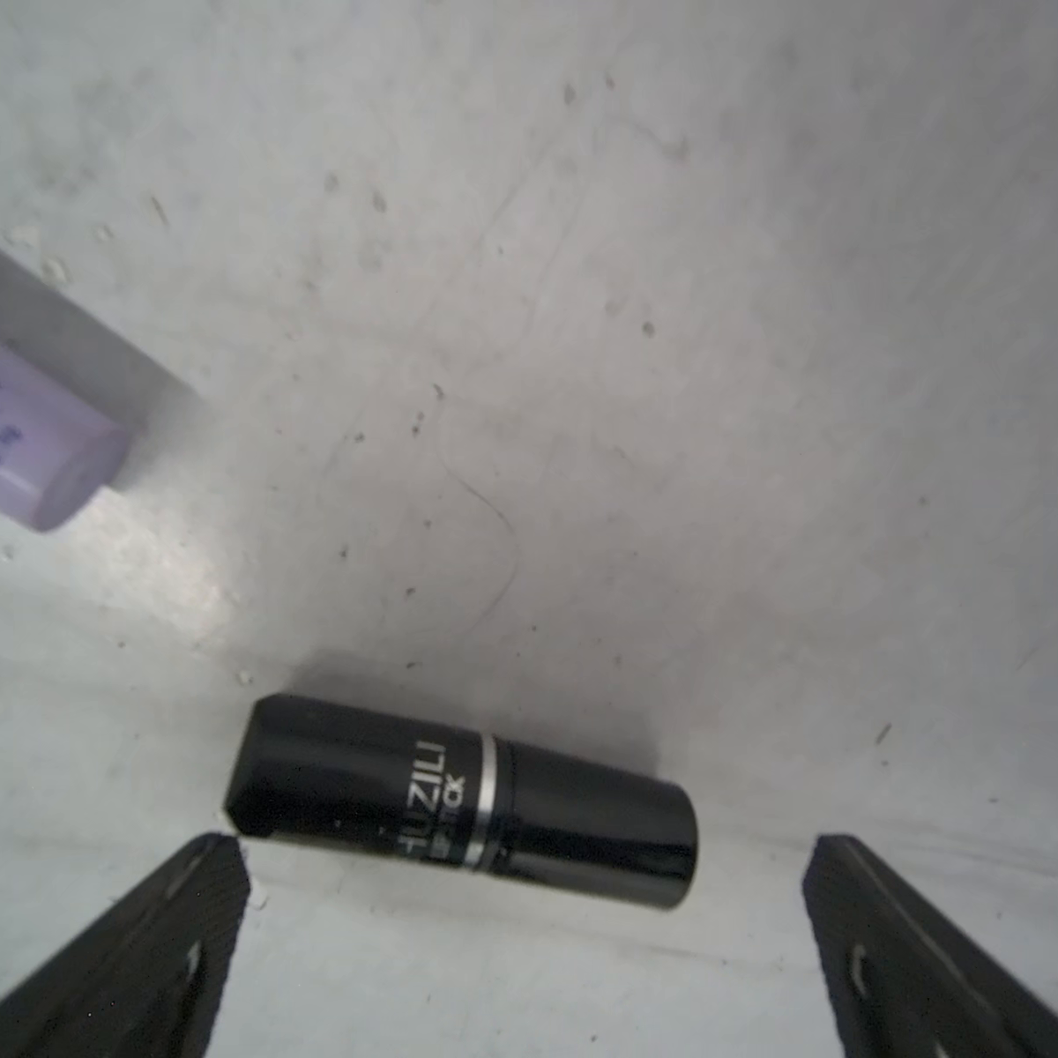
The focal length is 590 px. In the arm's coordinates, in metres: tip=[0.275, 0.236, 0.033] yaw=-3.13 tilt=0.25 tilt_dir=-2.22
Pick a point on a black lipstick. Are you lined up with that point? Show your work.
Black lipstick: at (358, 780)
Going straight down, the gripper lands at: (529, 867)
Error right in the picture ≈ -0.026 m
Error up in the picture ≈ 0.017 m
Picture right, in the arm's axes = (cos(yaw), sin(yaw)) = (cos(-3.13), sin(-3.13)) = (-1.000, -0.012)
Picture up, in the arm's axes = (-sin(yaw), cos(yaw)) = (0.012, -1.000)
Move = error right * picture right + error up * picture up = -0.026 * (-1.000, -0.012) + 0.017 * (0.012, -1.000) = (0.026, -0.017) m
Target = tip + move = (0.275, 0.236) + (0.026, -0.017) = (0.301, 0.219) m
Length of the move = sqrt(0.026^2 + (-0.017)^2) = 0.031 m
Lined up (within 0.02 m)? 0.031 >= 0.02, so no
